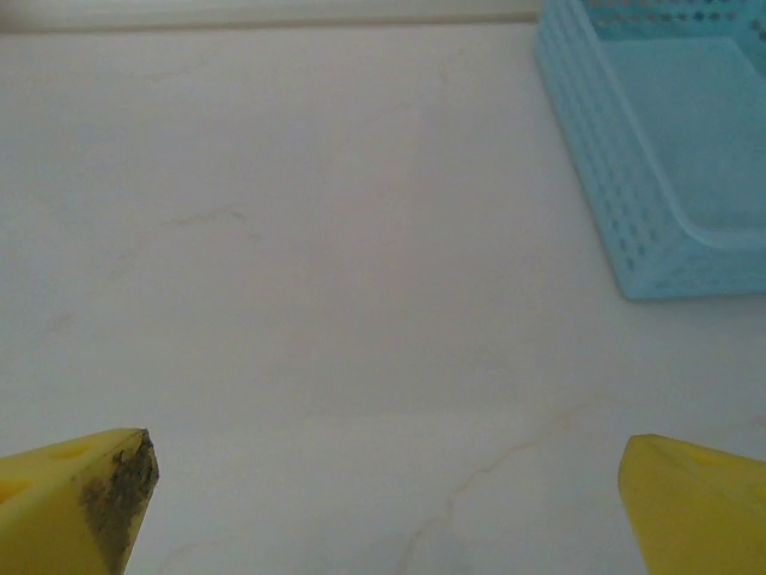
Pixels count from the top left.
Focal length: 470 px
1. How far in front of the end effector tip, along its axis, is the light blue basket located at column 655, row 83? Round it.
15 inches
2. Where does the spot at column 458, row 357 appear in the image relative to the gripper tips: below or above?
above
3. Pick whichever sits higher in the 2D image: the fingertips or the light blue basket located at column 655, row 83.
the light blue basket located at column 655, row 83
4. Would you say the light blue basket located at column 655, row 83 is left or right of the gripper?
right
